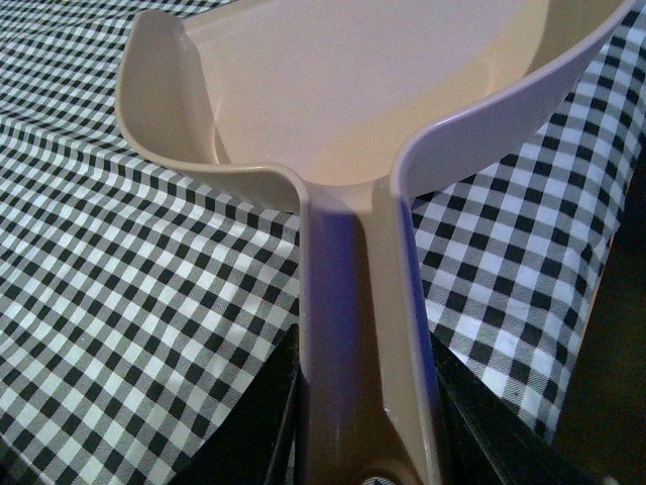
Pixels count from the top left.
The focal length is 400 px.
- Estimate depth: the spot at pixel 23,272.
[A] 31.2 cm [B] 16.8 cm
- A
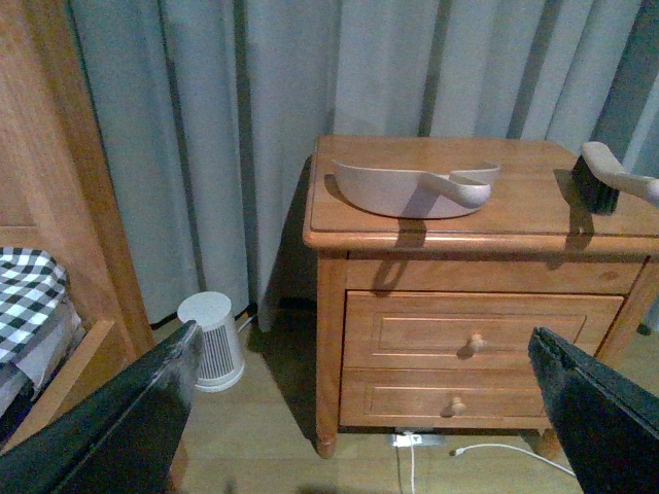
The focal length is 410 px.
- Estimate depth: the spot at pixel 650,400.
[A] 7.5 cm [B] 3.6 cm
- A
